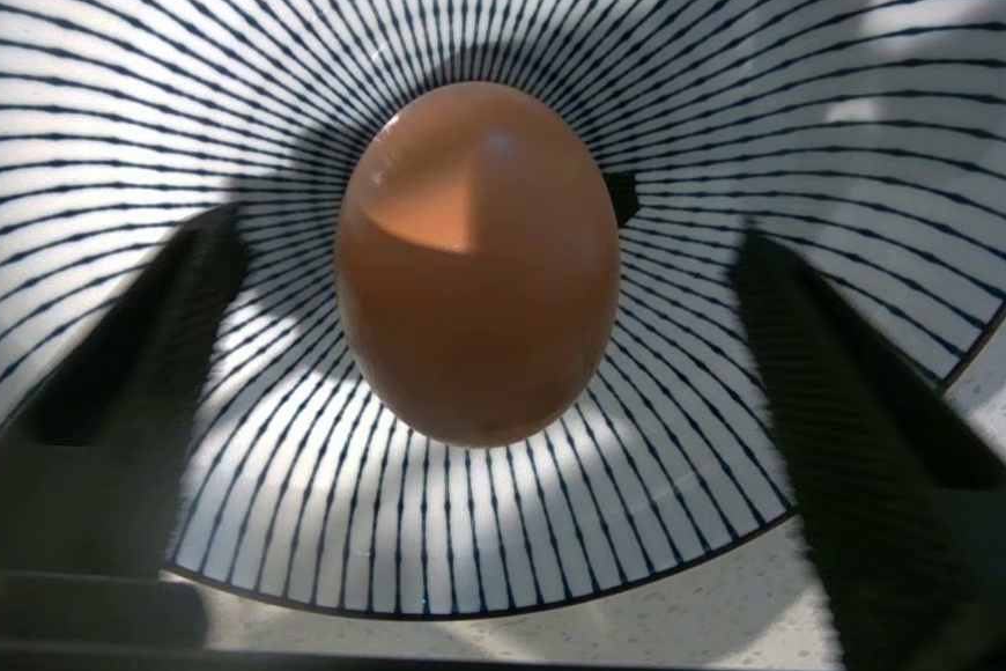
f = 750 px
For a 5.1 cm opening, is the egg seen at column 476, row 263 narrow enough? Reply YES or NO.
YES
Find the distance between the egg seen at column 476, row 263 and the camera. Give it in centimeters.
9.7 cm, roughly.
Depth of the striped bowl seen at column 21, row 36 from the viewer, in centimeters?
The striped bowl seen at column 21, row 36 sits about 10.8 cm away.
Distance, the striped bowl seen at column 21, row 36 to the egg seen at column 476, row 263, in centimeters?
approx 7.4 cm
